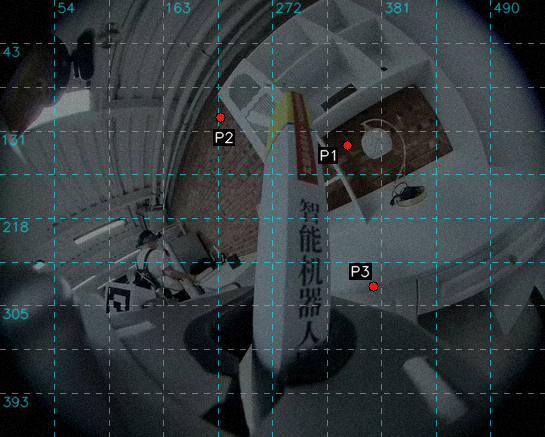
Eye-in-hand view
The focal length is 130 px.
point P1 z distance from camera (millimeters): 672
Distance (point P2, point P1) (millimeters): 1218
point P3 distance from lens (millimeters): 243
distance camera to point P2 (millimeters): 1068
